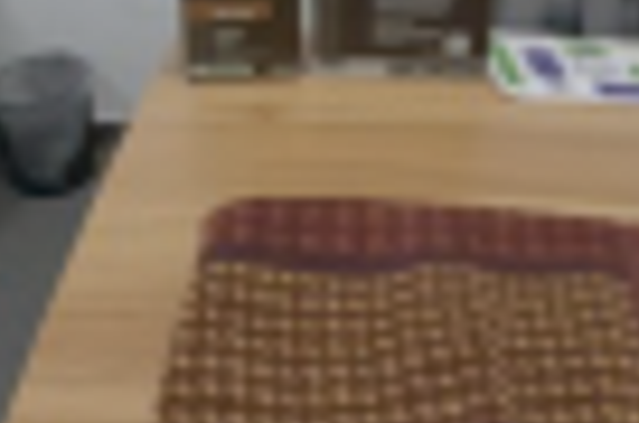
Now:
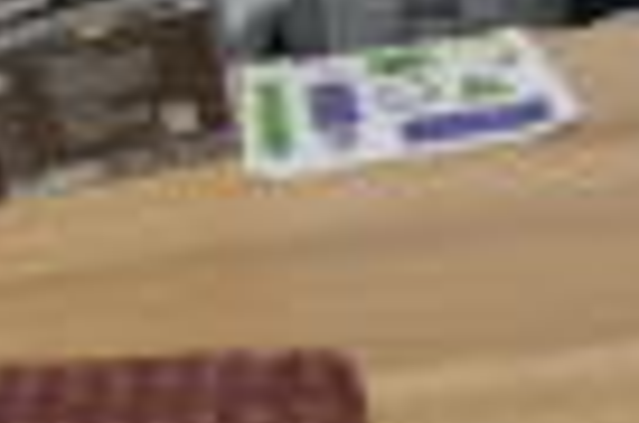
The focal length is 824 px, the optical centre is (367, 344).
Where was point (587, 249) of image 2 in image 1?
out of view
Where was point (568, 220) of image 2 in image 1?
out of view
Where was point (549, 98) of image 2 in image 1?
out of view
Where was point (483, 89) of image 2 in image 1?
out of view
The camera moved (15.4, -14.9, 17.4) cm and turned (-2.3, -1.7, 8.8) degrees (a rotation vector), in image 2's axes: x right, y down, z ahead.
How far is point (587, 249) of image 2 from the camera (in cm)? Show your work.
Match in image 1: out of view, so can't triangulate
Estimated depth ≈ 37.5 cm
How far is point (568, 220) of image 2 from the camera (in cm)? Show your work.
Match in image 1: out of view, so can't triangulate
Estimated depth ≈ 39.1 cm
